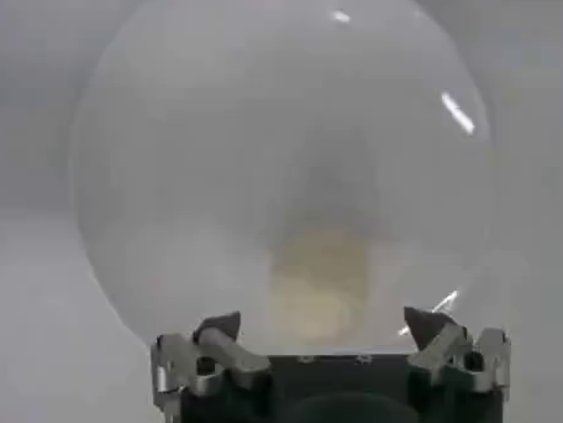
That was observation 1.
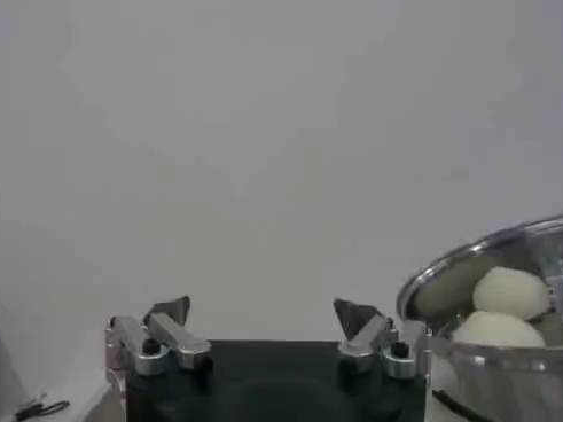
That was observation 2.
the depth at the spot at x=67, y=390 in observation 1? Roughly 294 mm.
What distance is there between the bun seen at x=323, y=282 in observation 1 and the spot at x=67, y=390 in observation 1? Roughly 201 mm.
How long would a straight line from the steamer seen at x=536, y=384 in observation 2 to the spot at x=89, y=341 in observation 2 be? Roughly 690 mm.
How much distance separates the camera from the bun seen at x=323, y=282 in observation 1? Roughly 306 mm.
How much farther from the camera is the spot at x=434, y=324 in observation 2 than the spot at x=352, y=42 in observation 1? 167 mm.
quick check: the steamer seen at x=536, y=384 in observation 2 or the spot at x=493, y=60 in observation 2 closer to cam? The steamer seen at x=536, y=384 in observation 2.
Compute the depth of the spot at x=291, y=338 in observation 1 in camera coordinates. Roughly 304 mm.
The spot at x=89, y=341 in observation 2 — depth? Roughly 683 mm.
